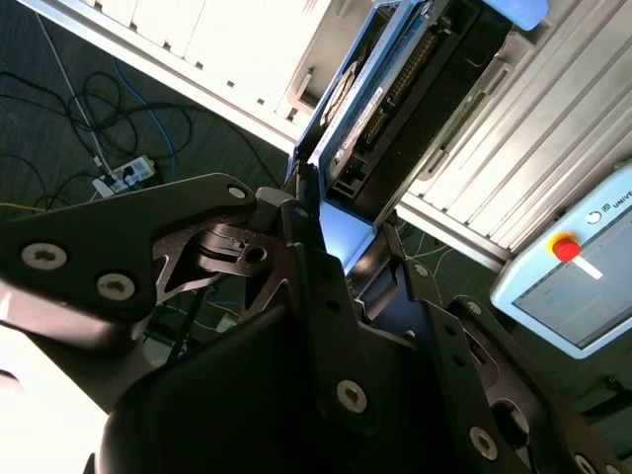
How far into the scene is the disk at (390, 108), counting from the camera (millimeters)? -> 128 mm
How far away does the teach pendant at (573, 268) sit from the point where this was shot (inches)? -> 20.7 in
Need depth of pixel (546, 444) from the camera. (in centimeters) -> 8.8 cm
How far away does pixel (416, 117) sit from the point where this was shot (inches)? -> 5.1 in
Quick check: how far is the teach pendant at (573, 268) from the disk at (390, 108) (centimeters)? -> 52.1 cm
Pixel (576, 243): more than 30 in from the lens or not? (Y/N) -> N
